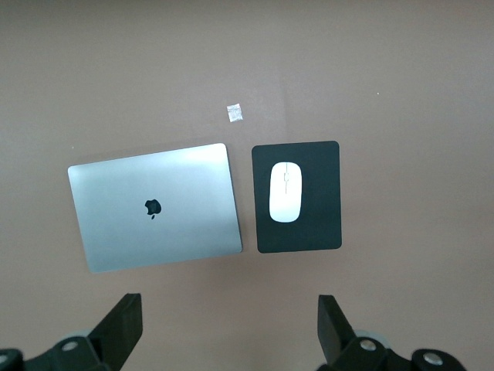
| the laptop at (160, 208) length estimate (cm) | 30.1 |
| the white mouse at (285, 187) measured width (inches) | 2.4 |
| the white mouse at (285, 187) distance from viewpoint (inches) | 22.3 |
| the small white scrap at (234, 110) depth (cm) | 55.2 |
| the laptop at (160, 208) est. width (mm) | 208 |
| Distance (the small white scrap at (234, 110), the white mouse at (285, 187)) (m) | 0.173 |
